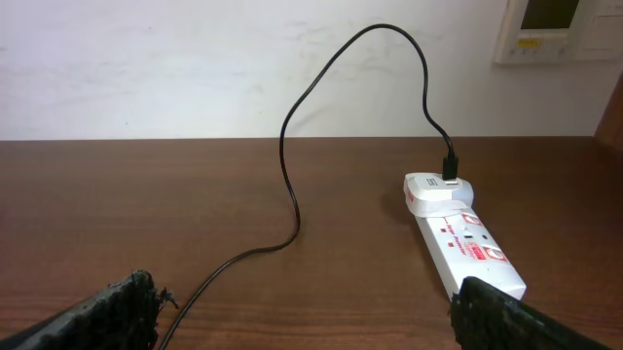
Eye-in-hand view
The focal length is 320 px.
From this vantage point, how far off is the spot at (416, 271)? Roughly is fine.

0.32 m

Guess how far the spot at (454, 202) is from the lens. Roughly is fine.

0.35 m

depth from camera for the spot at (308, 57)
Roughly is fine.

0.55 m

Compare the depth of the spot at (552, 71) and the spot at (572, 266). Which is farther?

the spot at (552, 71)

